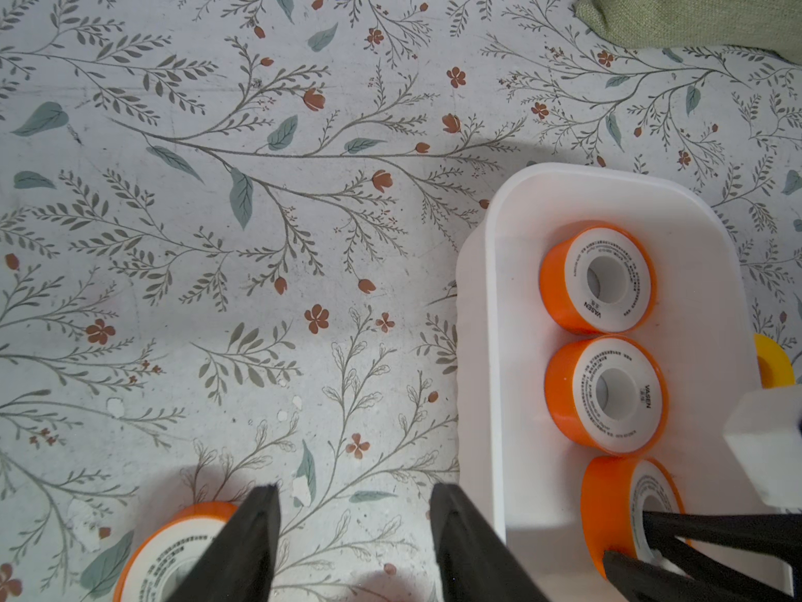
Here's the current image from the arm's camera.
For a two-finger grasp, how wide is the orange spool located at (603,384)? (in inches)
around 2.9 inches
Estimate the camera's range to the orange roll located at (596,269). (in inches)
around 9.5 inches
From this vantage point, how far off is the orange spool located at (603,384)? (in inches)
around 9.0 inches
